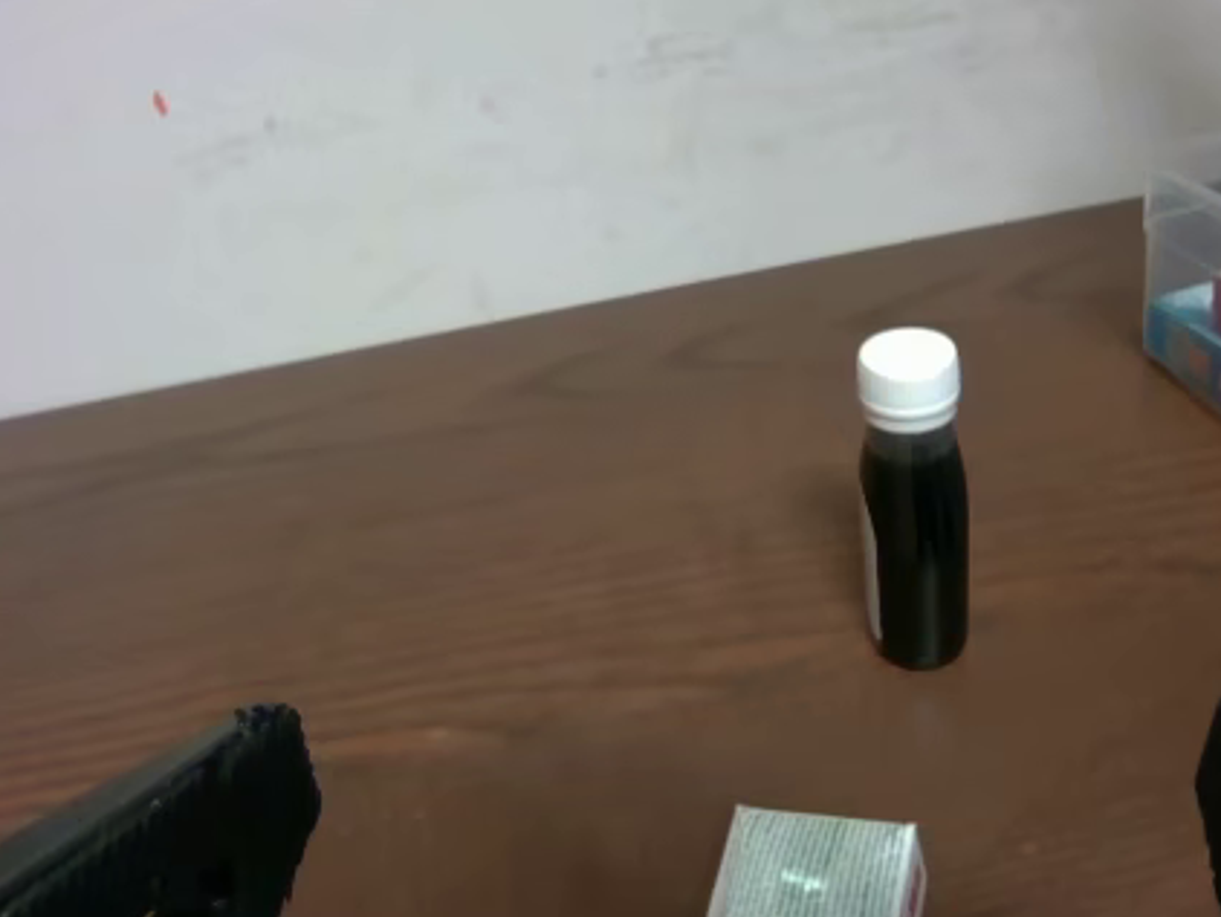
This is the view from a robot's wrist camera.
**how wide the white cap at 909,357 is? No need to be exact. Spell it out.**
three centimetres

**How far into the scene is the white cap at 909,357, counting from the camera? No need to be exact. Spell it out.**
twenty-eight centimetres

